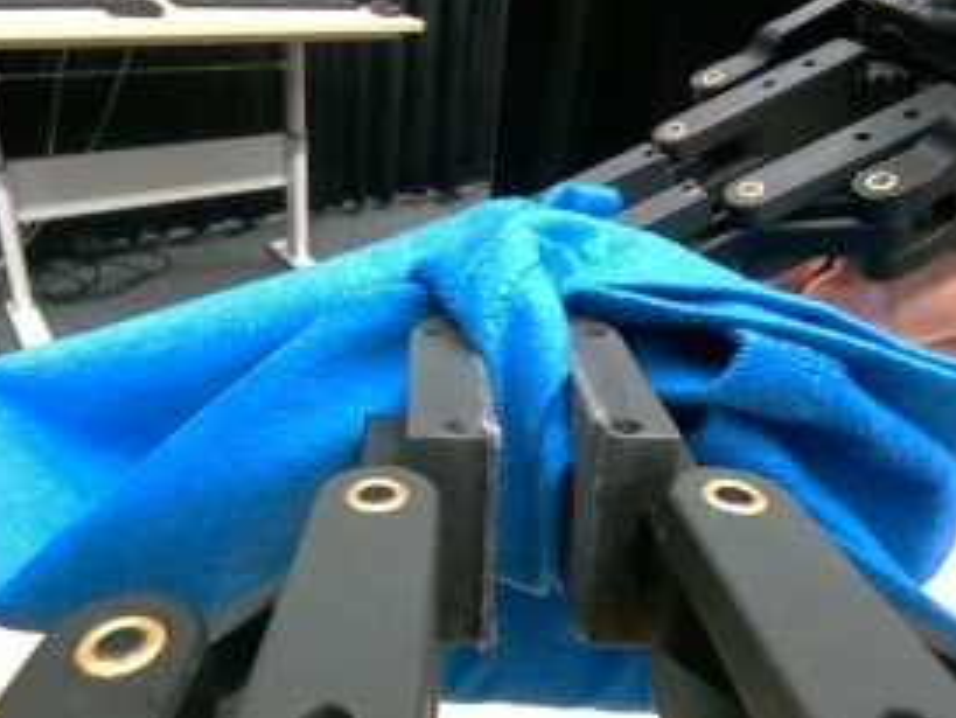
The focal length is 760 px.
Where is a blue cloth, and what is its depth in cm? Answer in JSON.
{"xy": [176, 516], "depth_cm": 10.4}
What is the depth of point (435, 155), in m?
2.761
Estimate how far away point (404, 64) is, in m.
2.523
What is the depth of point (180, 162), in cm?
197.5
